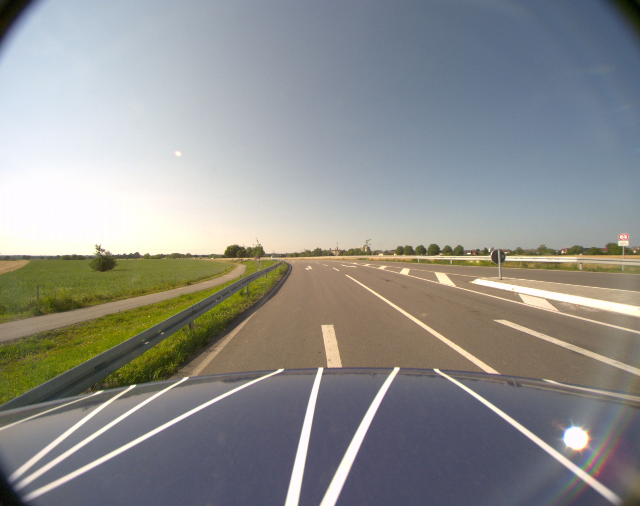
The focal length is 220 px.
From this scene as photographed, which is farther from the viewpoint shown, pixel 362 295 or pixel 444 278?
pixel 444 278

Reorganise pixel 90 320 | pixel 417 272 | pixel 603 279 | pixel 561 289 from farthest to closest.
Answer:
pixel 417 272
pixel 603 279
pixel 90 320
pixel 561 289

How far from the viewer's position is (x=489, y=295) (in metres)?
7.56

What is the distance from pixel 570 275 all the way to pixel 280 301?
1456 cm

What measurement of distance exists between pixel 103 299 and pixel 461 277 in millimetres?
20653

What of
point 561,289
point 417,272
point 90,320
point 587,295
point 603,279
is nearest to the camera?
point 587,295

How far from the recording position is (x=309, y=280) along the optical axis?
13.0m

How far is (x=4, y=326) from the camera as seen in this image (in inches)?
326

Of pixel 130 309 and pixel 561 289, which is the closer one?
pixel 561 289

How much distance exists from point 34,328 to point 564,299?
16.8 metres

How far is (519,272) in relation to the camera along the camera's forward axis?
43.5ft

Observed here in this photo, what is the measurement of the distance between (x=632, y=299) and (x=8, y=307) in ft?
75.7

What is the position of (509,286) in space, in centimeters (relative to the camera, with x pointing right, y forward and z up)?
(695, 830, -114)

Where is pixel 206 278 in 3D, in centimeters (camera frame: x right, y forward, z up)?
(-1611, 3139, -316)

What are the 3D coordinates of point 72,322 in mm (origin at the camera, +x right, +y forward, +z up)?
(-9460, 8546, -2542)

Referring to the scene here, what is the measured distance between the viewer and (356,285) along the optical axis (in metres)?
10.5

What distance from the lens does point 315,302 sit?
297 inches

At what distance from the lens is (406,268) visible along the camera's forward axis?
18417mm

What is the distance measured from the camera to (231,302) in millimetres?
7678

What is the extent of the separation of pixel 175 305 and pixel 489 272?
1806 cm

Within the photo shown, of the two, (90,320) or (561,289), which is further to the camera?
(90,320)

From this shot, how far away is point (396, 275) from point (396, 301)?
7.01 m

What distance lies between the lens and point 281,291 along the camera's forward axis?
32.0 feet
